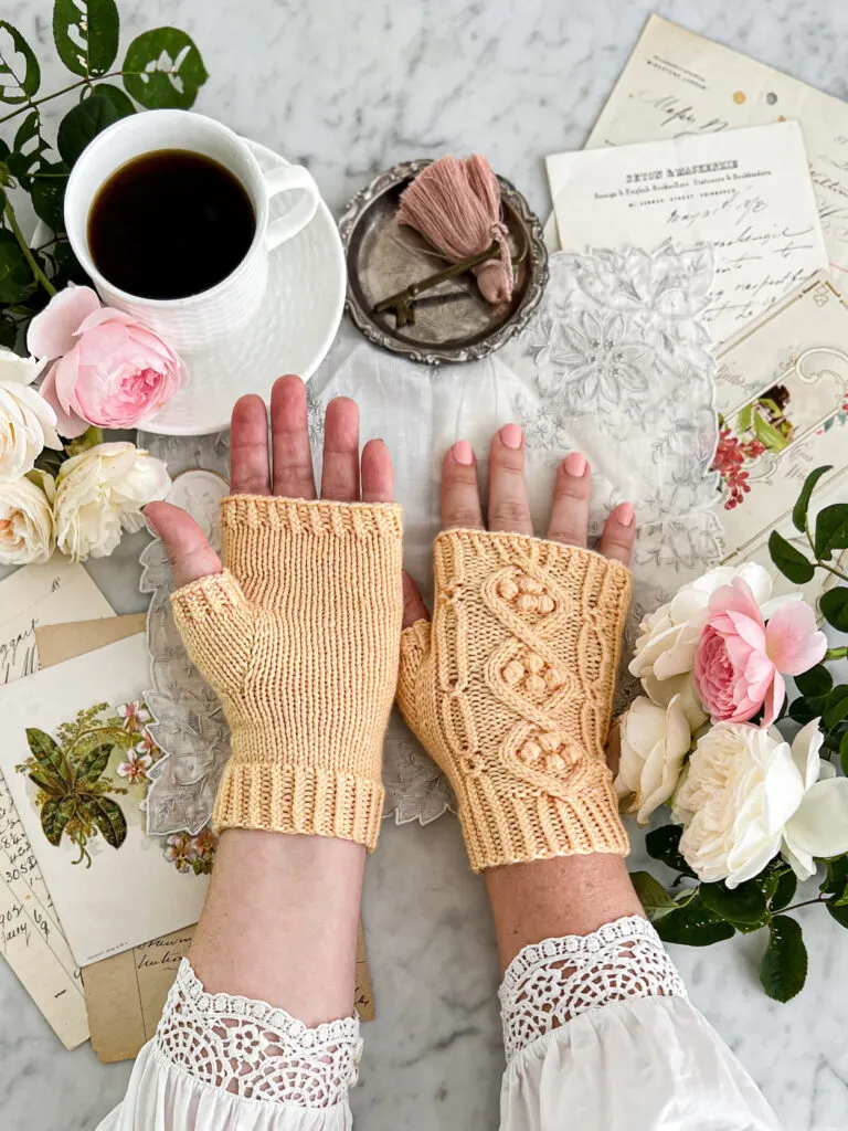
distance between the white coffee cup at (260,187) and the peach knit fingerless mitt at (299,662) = 0.233 metres
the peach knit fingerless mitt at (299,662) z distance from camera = 0.732 metres
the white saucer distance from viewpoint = 0.764 metres
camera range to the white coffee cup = 0.693 metres
